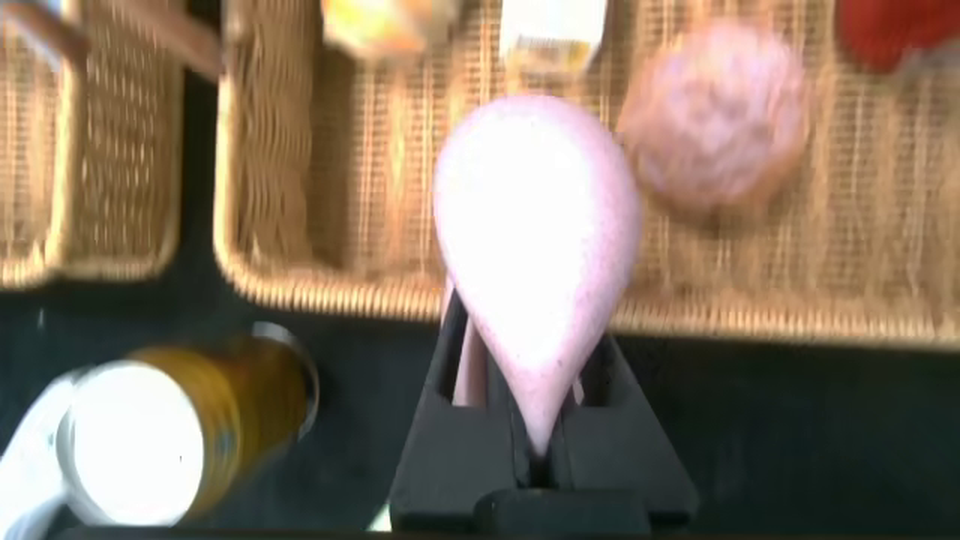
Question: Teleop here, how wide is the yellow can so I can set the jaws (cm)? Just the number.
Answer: 6.4

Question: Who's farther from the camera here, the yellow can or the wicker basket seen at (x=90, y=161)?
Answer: wicker basket

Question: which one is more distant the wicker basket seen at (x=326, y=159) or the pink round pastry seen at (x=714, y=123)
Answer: wicker basket

